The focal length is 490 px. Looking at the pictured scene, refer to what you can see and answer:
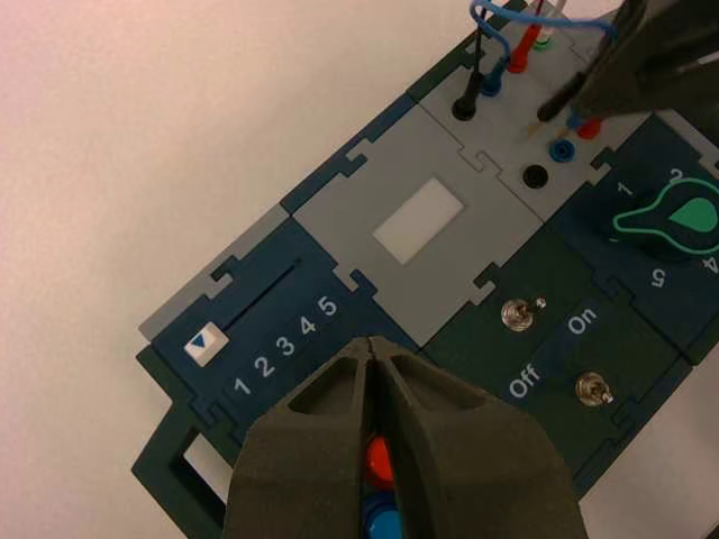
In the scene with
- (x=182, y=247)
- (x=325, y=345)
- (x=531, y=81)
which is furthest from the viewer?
(x=182, y=247)

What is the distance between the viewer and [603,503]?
33.3cm

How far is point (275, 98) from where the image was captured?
377 millimetres

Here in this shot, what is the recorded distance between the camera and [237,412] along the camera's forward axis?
0.807ft

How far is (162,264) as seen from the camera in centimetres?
34.6

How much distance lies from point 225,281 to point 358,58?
0.23 m

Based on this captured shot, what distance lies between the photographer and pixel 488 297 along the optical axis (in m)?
0.27

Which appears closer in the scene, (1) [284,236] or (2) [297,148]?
(1) [284,236]

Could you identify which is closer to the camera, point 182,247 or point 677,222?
point 677,222

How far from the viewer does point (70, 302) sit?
1.105 feet

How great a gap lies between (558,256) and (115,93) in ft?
1.12

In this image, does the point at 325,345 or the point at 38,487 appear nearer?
the point at 325,345

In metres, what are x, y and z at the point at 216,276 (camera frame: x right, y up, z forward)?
(-0.077, -0.004, 0.259)

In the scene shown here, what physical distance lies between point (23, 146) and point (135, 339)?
17.6 centimetres

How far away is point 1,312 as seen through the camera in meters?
0.33

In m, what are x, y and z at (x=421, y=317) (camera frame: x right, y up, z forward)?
(0.033, -0.026, 0.263)

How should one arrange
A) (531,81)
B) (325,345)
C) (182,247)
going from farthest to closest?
(182,247), (531,81), (325,345)

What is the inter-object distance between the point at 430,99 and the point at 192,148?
0.19 m

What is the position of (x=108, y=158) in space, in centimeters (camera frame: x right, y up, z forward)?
(-19.1, 8.4, 35.9)

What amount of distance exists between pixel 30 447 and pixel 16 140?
0.23m

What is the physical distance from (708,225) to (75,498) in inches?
16.36

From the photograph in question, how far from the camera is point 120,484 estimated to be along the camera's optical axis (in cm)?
31.7

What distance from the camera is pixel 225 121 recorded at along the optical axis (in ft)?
1.22
